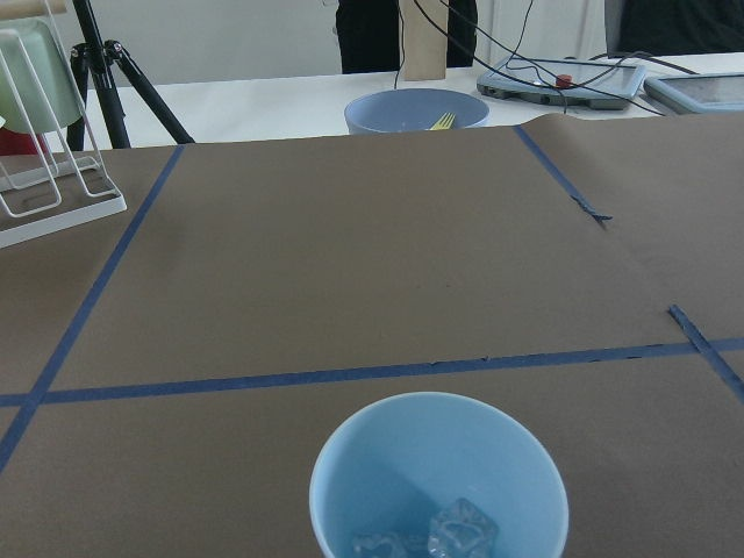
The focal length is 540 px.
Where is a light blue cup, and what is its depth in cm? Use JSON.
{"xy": [414, 452], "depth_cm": 20.6}
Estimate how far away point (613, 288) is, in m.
0.38
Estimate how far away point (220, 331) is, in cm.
35.9
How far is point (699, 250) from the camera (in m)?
0.42
